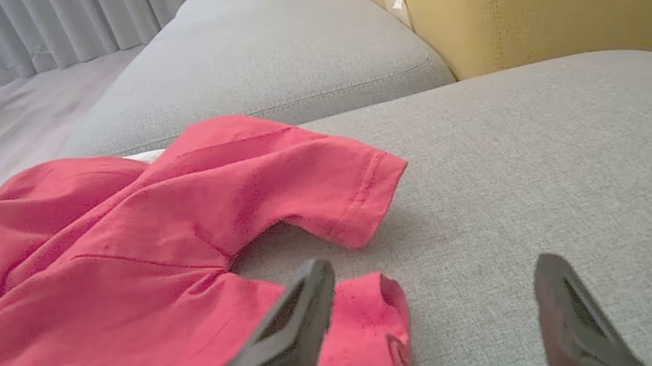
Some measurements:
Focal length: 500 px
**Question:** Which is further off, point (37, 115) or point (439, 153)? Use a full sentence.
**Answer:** Of point (37, 115) and point (439, 153), the more remote from the camera is point (37, 115).

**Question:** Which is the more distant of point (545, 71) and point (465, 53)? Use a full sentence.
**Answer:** Measured from the camera, the farther of point (545, 71) and point (465, 53) is point (465, 53).

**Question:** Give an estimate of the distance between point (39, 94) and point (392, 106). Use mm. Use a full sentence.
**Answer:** Point (39, 94) and point (392, 106) are 3139 mm apart.

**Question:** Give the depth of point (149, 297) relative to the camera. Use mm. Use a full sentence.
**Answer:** Relative to the camera, point (149, 297) sits at a depth of 236 mm.

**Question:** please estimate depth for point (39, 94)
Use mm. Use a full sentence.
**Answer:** From the lens, point (39, 94) is about 3116 mm away.

